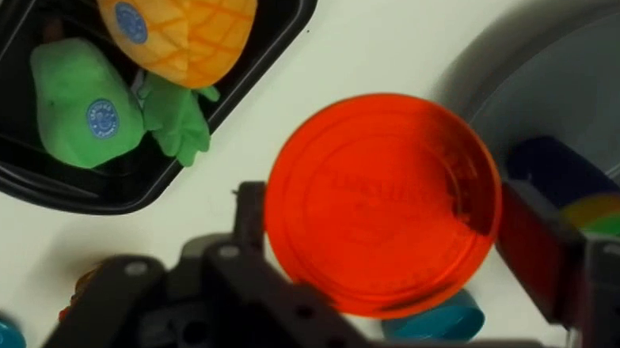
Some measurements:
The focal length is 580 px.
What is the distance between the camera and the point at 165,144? Close to 37.1 cm.
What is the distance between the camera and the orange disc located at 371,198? Close to 16.9 cm.
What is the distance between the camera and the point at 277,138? Close to 46.0 cm.
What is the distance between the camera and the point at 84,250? Close to 49.4 cm.
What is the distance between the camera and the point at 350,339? Close to 9.1 cm.
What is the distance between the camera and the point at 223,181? Close to 47.8 cm.
